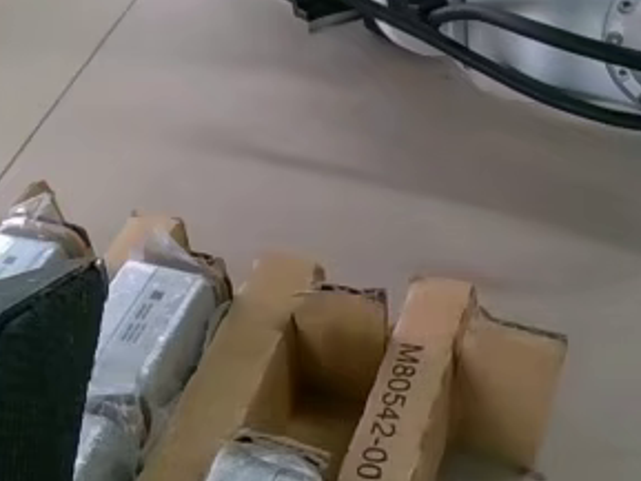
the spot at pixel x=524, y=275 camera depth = 10.9 inches
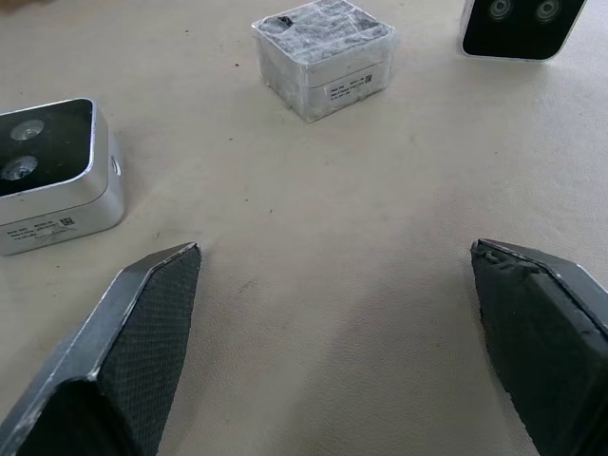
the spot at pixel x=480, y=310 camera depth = 3.8 inches
